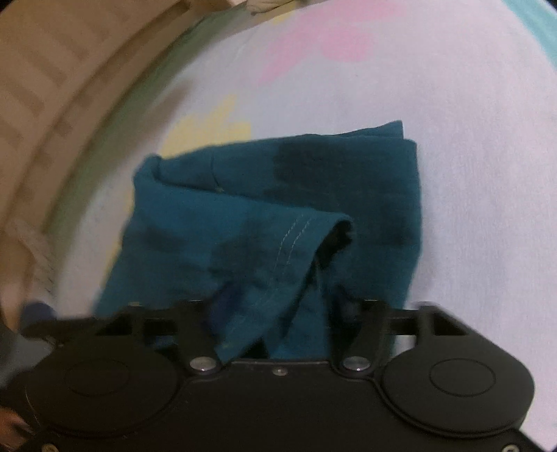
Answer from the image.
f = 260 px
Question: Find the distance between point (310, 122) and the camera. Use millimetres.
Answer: 244 millimetres

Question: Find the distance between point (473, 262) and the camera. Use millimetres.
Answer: 125 millimetres

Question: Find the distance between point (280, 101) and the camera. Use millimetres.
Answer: 286 millimetres

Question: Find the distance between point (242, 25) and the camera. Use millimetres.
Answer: 576 millimetres

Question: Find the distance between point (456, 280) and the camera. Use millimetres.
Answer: 127 millimetres

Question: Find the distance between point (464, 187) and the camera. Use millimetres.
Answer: 144 millimetres

